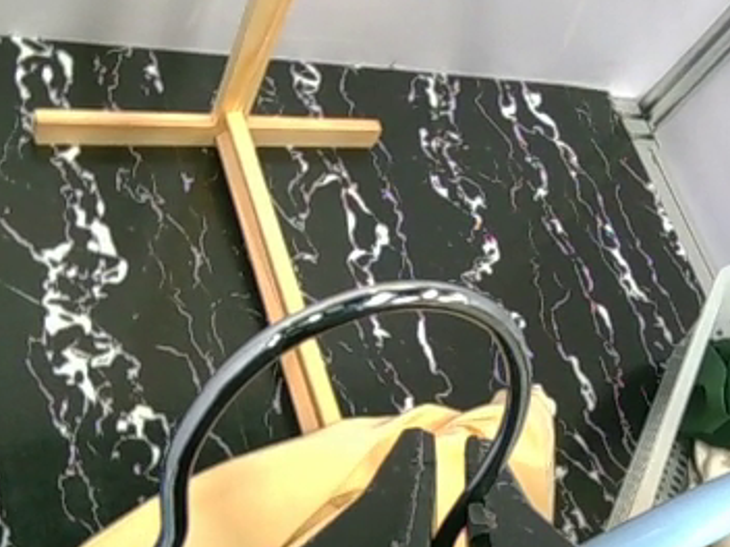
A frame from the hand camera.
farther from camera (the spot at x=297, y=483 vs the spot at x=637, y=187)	the spot at x=637, y=187
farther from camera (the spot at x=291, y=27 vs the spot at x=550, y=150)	the spot at x=550, y=150
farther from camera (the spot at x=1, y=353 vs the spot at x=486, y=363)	the spot at x=486, y=363
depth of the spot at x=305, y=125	69 cm
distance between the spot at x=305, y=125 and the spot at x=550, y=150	28 cm
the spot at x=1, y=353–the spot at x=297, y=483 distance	20 cm
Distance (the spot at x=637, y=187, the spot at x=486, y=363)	33 cm
